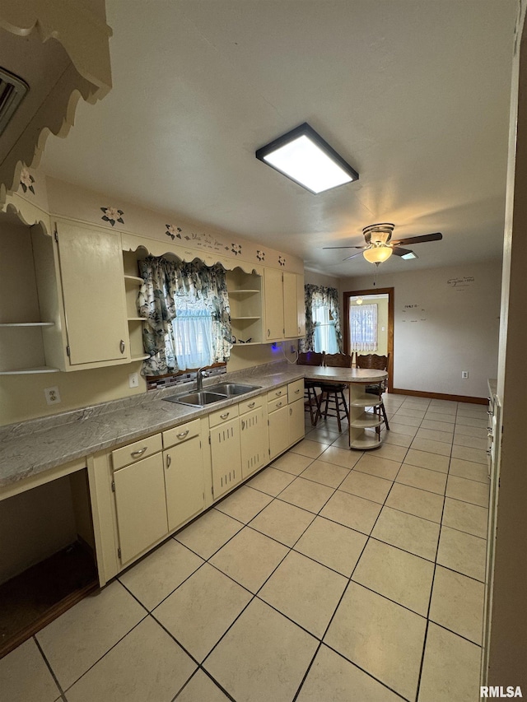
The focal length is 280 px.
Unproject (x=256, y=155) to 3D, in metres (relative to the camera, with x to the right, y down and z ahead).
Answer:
(-0.04, -1.04, 1.47)

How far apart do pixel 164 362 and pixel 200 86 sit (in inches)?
75.7

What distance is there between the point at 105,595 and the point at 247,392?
166cm

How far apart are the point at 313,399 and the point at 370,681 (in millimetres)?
3784

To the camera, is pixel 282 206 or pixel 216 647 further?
pixel 282 206

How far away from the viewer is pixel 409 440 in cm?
352

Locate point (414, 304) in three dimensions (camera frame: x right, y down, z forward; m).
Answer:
(2.89, -0.90, 5.31)

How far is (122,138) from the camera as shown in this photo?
4.42ft

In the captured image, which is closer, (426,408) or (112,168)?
(112,168)

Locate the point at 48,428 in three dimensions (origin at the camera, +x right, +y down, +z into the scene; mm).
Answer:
(-1436, 516, 1853)

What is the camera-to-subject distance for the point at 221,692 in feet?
3.88

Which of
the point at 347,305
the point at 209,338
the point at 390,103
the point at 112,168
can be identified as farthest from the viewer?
the point at 347,305

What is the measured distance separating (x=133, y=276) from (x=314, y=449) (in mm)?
2676

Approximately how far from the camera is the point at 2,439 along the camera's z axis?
1669 millimetres

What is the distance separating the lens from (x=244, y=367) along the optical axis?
11.5ft

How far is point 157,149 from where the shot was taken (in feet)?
4.71

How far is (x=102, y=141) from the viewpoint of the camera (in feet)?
4.49

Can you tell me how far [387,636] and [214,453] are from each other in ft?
4.89

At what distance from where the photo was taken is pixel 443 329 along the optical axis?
5.08m

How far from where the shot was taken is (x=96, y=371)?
6.98 feet

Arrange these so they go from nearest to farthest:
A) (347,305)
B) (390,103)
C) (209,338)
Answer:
1. (390,103)
2. (209,338)
3. (347,305)

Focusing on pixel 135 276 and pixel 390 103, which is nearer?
pixel 390 103

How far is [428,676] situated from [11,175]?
8.16 ft
